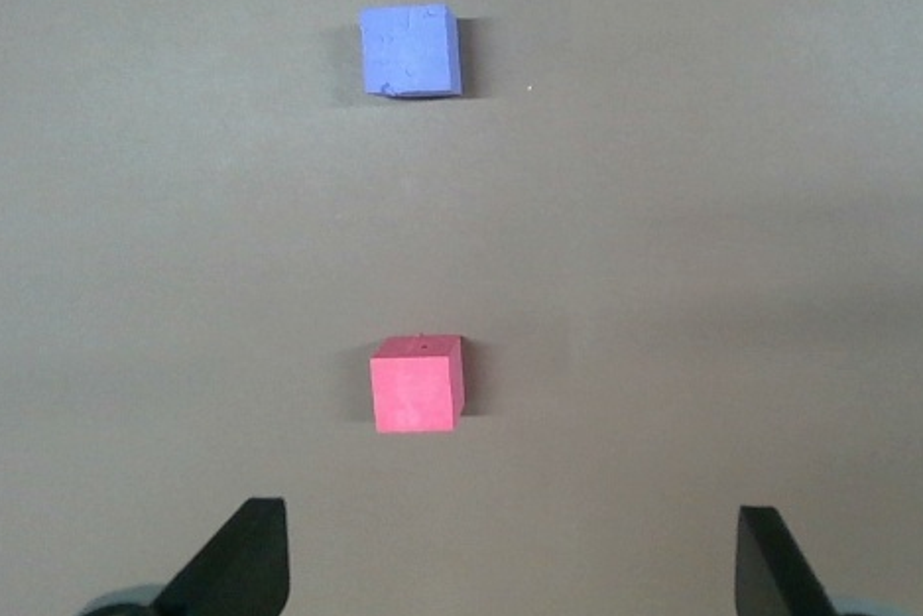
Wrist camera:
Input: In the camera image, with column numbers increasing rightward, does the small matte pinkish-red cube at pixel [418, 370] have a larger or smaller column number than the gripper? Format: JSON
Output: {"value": "smaller"}
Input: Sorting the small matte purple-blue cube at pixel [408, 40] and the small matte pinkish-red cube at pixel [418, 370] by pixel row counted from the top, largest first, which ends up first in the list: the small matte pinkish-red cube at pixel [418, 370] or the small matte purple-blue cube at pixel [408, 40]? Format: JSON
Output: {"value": "the small matte pinkish-red cube"}
